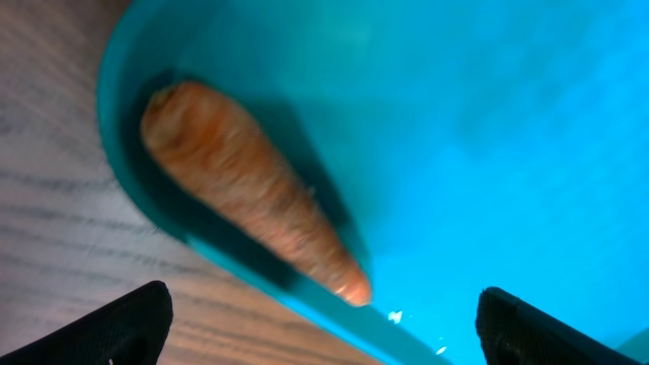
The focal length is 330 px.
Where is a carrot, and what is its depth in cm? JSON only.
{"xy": [208, 145], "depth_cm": 8.1}
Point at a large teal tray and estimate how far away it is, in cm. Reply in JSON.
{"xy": [451, 111], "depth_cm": 12.7}
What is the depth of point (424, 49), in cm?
11.3
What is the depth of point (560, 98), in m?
0.138
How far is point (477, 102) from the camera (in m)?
0.128
